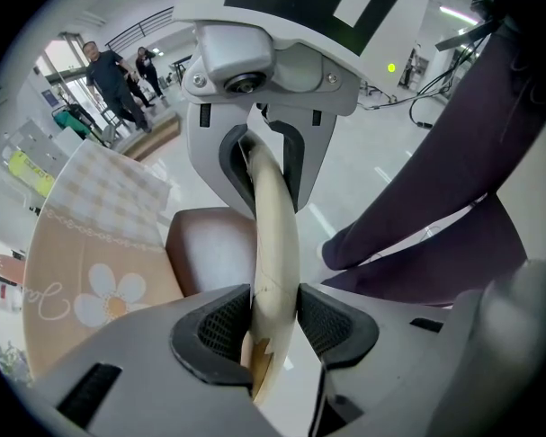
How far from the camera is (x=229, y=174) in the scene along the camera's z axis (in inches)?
4.11

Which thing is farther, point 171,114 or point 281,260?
point 171,114

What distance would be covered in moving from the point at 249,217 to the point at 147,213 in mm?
579

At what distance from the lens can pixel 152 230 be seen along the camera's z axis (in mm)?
412

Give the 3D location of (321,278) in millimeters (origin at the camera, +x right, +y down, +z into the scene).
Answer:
(270, 331, 697)

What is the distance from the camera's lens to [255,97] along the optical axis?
68 millimetres

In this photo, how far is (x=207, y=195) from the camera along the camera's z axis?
102.2 cm

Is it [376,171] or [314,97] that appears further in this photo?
[376,171]

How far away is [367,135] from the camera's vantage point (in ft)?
3.688

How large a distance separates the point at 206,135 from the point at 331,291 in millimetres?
134

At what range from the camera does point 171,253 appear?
14.48 inches

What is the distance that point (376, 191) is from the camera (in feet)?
2.879

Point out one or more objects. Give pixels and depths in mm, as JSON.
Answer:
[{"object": "rail", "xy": [274, 249], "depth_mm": 92}, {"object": "seat", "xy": [208, 249], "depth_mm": 373}]

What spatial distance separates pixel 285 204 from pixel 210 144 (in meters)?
0.071

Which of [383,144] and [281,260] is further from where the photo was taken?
[383,144]

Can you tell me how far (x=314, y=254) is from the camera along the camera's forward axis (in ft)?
2.476

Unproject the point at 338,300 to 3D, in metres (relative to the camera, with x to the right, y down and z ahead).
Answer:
(0.036, 0.045, 0.064)

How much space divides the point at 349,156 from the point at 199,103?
4.177ft
